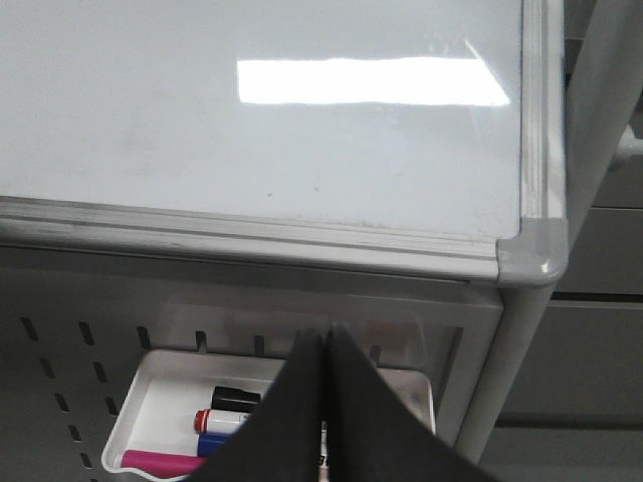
- planar TCP move to the marker at 208,421: 74 millimetres left; 157 millimetres down
- remaining end effector advance to the marker at 208,421: 159 millimetres
